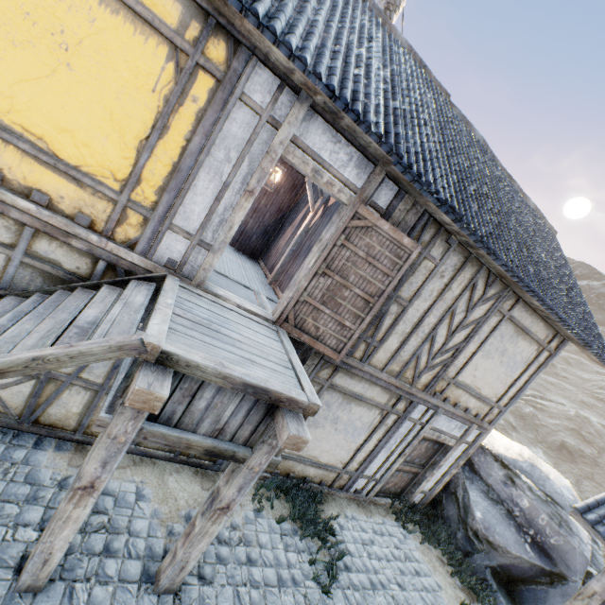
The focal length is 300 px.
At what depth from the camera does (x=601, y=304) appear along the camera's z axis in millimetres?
77500

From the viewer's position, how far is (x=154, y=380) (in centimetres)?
233

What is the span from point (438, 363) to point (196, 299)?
4942 mm

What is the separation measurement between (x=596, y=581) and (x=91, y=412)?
28.3 feet

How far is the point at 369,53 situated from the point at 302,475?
7.74 meters

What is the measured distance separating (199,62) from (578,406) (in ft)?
188

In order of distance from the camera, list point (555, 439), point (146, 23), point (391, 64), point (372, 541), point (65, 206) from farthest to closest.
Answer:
point (555, 439)
point (372, 541)
point (391, 64)
point (65, 206)
point (146, 23)

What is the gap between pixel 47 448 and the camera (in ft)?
14.1

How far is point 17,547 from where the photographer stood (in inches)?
129

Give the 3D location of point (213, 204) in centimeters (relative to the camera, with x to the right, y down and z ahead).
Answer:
(-114, -125, 388)

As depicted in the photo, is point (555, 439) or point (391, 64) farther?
point (555, 439)

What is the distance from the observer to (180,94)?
3.37m

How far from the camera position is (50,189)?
11.1 ft

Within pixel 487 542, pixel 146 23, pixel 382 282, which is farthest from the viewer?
pixel 487 542

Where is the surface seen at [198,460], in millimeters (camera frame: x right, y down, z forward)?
(-1843, 2820, 5387)

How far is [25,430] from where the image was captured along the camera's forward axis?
14.0ft

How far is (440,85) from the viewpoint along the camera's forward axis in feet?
22.6

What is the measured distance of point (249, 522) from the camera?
5.09 metres

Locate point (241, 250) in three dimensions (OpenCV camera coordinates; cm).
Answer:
(-192, -162, 951)

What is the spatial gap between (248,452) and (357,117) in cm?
385

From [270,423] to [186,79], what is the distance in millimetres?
3826

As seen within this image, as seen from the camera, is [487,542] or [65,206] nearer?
[65,206]

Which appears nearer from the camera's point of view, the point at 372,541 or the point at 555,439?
the point at 372,541
